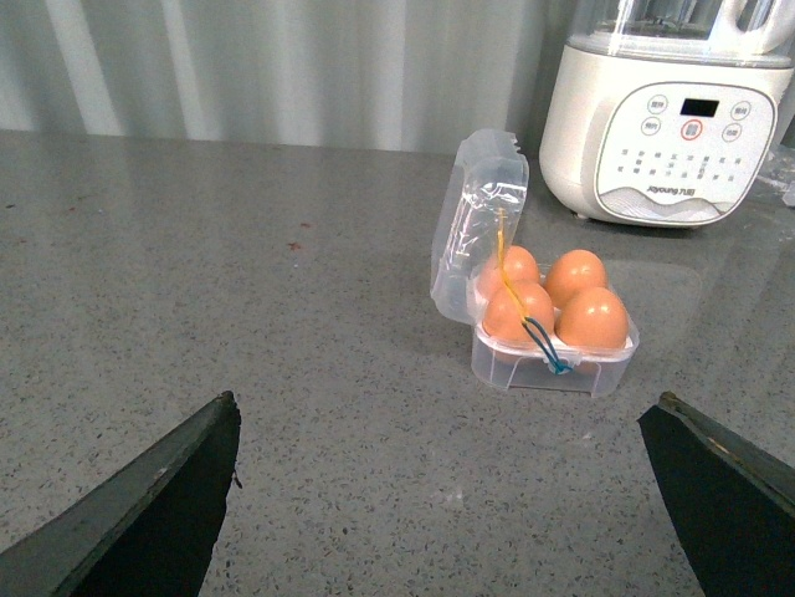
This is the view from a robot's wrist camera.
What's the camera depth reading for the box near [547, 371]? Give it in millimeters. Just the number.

297

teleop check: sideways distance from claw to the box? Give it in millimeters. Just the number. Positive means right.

82

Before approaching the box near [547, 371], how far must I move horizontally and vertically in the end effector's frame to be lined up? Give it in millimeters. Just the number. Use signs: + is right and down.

[82, 113]

